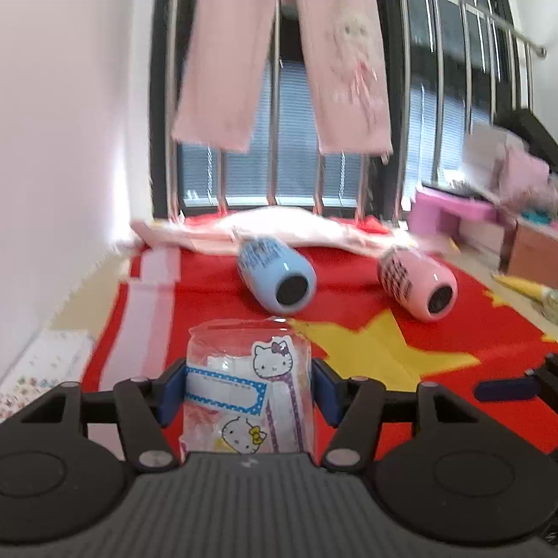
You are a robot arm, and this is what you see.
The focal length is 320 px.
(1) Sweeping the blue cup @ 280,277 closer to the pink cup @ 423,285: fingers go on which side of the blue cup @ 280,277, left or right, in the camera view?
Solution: left
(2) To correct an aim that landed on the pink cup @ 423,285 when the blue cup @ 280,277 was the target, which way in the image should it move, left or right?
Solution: left
